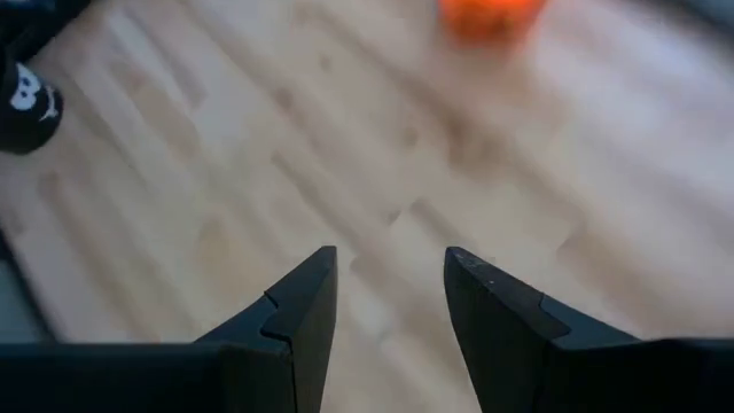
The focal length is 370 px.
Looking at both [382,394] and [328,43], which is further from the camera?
[328,43]

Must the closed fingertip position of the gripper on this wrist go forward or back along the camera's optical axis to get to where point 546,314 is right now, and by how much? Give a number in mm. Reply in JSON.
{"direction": "back", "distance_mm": 44}

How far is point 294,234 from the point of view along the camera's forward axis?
1.331 feet

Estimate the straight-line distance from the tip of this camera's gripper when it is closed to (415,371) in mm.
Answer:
277

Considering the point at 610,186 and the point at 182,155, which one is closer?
the point at 610,186

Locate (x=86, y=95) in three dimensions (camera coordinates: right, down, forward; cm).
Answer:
(-39.1, -15.6, 51.9)

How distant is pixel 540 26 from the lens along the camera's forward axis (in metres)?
0.405

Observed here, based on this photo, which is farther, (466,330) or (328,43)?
(328,43)

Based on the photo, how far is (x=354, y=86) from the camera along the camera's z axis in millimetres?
434

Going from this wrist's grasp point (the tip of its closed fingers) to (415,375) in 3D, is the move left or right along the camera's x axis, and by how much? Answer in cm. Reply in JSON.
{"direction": "right", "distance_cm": 3.7}

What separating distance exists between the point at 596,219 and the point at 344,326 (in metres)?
0.262

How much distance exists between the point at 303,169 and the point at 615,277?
32.5 cm

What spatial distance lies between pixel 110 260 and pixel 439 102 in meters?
0.429

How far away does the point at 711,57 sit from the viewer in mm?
360

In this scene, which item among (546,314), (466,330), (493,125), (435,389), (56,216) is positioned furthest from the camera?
(56,216)

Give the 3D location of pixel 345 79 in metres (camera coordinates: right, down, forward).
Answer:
(-0.022, -0.149, 0.439)

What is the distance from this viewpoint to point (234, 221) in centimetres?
42.4

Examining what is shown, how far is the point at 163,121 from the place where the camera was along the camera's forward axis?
48.0 cm

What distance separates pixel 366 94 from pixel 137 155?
0.997 feet

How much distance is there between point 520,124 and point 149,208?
436mm

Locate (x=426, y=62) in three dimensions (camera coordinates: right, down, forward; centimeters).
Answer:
(7.0, -16.4, 42.3)

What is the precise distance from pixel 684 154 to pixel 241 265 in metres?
0.453

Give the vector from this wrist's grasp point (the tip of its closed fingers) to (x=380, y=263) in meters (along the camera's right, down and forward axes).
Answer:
(0.005, 0.039, 0.270)

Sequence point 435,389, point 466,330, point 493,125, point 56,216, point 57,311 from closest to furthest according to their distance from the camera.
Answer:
point 466,330
point 435,389
point 493,125
point 57,311
point 56,216

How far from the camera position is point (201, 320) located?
0.404 m

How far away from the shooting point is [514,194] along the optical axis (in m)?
0.368

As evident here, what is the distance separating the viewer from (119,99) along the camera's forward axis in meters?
0.504
